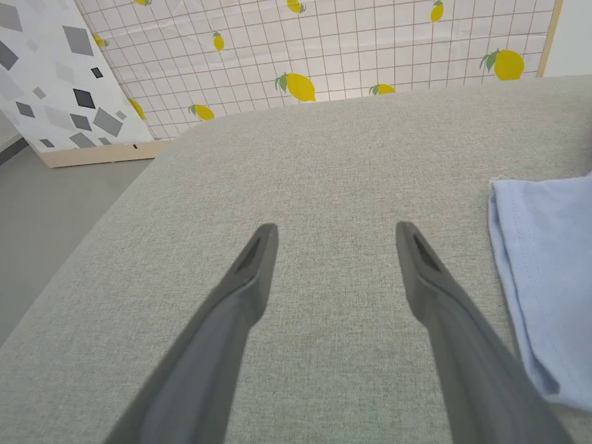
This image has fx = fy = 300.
Question: Ranking point column 322, row 189 and point column 473, row 253 by distance from the camera, which comes out farther?
Answer: point column 322, row 189

Question: Depth-wise, point column 575, row 371 or point column 350, row 246: which comes first?
Answer: point column 575, row 371

Question: Please compare point column 31, row 180 and point column 436, row 224 and say which is nearer to the camera.
Answer: point column 436, row 224

Question: What is the depth value of point column 458, row 234 in millimeters?
Answer: roughly 191 mm

Question: Estimate how far point column 350, row 246 lies from point column 575, row 371 in the physical scene. Give it in millimeters.
Answer: roughly 135 mm

